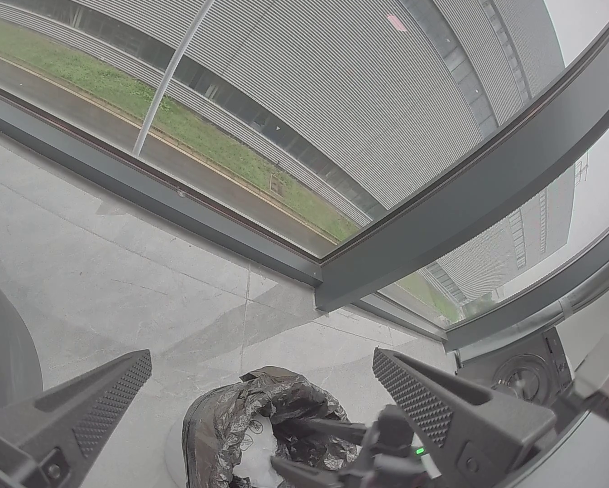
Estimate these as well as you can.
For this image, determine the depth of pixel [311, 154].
21.0 in, roughly.
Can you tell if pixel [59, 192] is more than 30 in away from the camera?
no
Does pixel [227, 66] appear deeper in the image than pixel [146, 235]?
no
